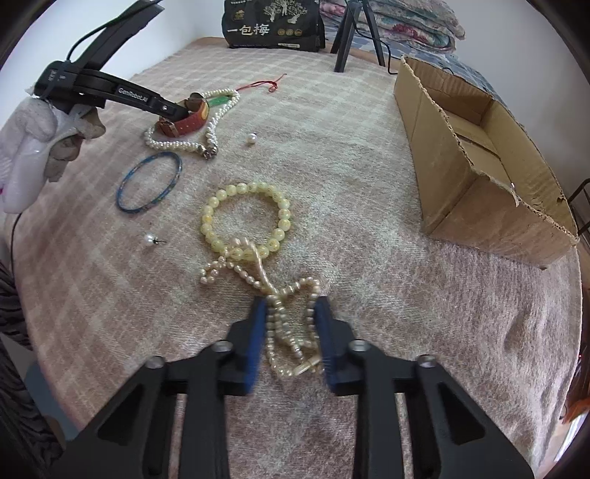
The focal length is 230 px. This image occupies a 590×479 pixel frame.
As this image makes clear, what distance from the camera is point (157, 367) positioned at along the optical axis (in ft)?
0.195

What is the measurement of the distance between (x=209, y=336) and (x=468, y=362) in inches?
6.31

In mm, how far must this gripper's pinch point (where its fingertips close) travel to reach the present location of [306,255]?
32

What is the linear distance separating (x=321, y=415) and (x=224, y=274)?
0.096 metres

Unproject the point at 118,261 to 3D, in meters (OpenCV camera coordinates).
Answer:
(-0.127, 0.012, 0.132)

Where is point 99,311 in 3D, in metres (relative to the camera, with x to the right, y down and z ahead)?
(-0.136, 0.048, 0.115)

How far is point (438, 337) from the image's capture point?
0.106 metres

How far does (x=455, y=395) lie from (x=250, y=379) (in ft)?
0.224

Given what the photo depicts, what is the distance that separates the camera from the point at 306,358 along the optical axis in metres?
0.106

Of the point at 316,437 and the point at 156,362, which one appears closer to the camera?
the point at 156,362

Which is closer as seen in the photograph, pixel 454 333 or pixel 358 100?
pixel 454 333

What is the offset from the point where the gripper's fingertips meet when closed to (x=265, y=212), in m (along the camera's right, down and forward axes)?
(-0.017, -0.058, 0.018)

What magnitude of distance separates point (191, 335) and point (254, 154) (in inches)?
5.57

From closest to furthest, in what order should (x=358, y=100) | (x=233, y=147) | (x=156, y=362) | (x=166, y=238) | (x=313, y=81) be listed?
(x=156, y=362) < (x=166, y=238) < (x=233, y=147) < (x=358, y=100) < (x=313, y=81)

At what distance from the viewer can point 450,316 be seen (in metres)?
0.112

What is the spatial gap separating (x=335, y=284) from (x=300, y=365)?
4.9 cm

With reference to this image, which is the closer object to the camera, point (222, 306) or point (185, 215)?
point (222, 306)

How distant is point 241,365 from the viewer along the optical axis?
6.9cm

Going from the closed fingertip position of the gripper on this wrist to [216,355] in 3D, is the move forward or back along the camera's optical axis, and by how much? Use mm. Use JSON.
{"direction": "back", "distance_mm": 60}

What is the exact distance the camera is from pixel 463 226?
11.4 cm

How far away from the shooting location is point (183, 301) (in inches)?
4.74

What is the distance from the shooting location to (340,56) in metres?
0.272

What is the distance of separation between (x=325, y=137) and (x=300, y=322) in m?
0.154

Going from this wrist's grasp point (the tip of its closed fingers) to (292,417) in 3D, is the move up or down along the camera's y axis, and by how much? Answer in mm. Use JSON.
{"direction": "down", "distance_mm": 52}

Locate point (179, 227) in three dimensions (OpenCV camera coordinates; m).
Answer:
(-0.076, -0.012, 0.143)

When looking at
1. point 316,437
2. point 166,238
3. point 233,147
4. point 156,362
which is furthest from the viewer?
point 233,147

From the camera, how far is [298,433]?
87mm
